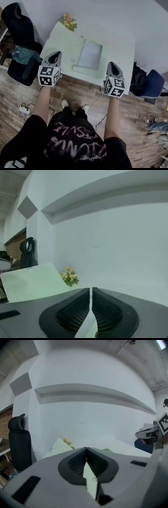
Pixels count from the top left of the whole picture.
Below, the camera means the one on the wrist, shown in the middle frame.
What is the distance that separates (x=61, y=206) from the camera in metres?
0.74

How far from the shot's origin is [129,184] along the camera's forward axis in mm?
381

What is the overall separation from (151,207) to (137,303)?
599mm

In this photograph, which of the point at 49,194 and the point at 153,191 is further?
the point at 49,194

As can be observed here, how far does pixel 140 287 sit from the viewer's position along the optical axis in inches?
17.34

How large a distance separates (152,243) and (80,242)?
0.55m

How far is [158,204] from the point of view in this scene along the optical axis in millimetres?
332

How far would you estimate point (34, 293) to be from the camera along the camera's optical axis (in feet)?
1.13

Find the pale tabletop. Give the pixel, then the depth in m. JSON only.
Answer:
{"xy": [29, 280], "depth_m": 0.370}

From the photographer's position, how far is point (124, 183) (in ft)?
1.27

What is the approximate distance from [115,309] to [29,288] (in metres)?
0.43

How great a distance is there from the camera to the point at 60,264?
896 millimetres

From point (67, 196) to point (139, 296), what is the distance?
875 mm

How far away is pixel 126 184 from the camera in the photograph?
1.308 feet

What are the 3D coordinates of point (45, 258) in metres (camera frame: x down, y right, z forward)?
(0.057, -0.440, 0.875)

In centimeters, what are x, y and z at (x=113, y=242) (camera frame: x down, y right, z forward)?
(-7.9, 20.9, 54.6)

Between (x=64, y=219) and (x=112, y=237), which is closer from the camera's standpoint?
(x=112, y=237)

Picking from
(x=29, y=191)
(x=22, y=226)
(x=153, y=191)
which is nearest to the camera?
(x=153, y=191)
